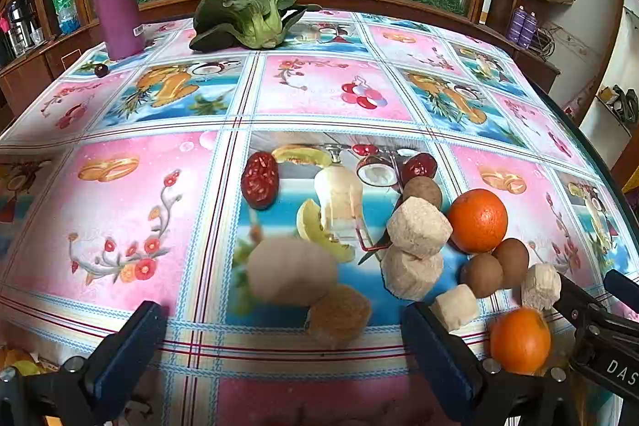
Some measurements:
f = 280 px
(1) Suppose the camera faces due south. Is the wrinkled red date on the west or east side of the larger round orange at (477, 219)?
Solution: east
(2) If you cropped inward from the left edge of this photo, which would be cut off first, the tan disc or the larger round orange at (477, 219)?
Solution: the tan disc
